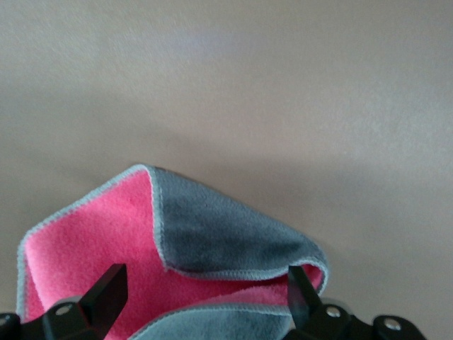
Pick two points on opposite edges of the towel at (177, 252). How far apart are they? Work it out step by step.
Physical size ≈ 19.1 cm
Endpoints: (18, 252), (323, 252)
Apparent size = 323 - 18 = 305 px
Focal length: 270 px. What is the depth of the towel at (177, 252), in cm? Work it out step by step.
Distance from the camera = focal length × physical size / apparent size = 270 × 19.1 / 305 = 16.9 cm
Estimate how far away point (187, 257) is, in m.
0.166
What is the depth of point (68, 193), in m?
0.172
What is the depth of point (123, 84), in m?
0.161
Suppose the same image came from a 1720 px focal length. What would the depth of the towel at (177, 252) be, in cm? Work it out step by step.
Distance from the camera = focal length × physical size / apparent size = 1720 × 19.1 / 305 = 107.7 cm
